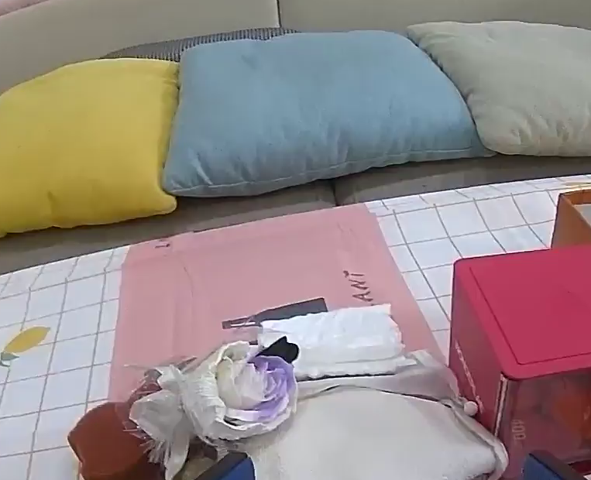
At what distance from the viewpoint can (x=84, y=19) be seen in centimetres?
129.0

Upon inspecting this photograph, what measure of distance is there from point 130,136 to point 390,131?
34.8 centimetres

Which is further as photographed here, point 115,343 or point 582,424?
point 115,343

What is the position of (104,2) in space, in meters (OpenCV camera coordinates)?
(-0.482, -0.589, 1.290)

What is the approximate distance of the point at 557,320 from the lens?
32.3 cm

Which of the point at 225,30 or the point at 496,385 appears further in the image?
the point at 225,30

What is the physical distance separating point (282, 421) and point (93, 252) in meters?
0.463

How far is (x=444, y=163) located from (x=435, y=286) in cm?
27.6

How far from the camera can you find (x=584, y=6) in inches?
52.71

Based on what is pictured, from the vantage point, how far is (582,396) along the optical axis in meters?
0.311

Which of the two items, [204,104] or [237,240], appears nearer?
[237,240]

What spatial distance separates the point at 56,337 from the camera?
56.6 cm

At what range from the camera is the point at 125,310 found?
587 millimetres

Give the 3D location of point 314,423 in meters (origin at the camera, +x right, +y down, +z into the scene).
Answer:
(0.010, 0.110, 0.338)

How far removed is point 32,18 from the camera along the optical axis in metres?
1.285

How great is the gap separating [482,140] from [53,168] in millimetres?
573

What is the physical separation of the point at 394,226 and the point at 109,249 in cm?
35.0

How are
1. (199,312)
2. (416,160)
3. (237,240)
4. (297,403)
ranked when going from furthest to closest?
(416,160)
(237,240)
(199,312)
(297,403)

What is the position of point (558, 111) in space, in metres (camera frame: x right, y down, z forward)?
(0.350, -0.187, 0.724)

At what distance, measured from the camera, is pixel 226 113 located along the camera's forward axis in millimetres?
765

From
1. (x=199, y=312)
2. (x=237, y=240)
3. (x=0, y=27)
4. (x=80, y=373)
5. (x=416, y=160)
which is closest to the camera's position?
(x=80, y=373)

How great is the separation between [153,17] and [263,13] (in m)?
0.262

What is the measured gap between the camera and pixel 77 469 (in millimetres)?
417
